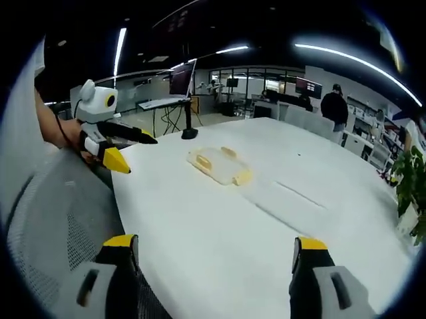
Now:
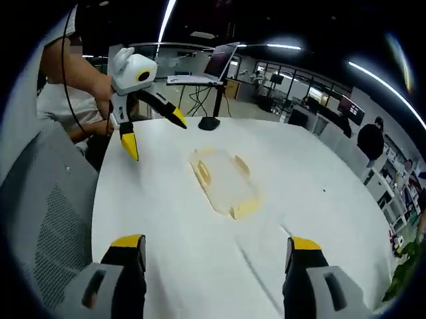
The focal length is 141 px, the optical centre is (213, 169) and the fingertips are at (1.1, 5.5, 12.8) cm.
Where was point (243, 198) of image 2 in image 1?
[239, 172]
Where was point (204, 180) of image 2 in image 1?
[205, 167]
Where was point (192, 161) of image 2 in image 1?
[190, 159]
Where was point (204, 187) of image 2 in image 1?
[206, 172]
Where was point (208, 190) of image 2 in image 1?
[211, 172]
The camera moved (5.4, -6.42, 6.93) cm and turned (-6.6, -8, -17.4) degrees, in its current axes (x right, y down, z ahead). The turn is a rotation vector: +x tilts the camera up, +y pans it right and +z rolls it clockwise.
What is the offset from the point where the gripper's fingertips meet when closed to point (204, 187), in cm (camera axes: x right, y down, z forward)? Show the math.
Match in image 1: (206, 172)
Lens distortion: small
Corrected for the turn = (206, 172) rotated by (6.6, 8, 17.4) degrees = (227, 157)
Parallax in y = 157 - 187 = -30 px
Pixels from centre = 157 - 169 = -12 px
Depth = (focal length · move down - pixels from centre · move ahead) / parallax = (141 · (-6.42) - (-12) · 6.93) / (-30) = (-905.22 - (-83.16)) / (-30) = -822.06 / (-30) = 27.4 cm
Right of the camera ≈ -1.9 cm
Down from the camera ≈ 3.6 cm
From the fingertips = (right, down, depth) - fingertips = (-1.9, 3.6, 27.4) - (1.1, 5.5, 12.8) = (-3.0, -1.9, 14.6) cm
Would the fingertips close on that exact spot? no
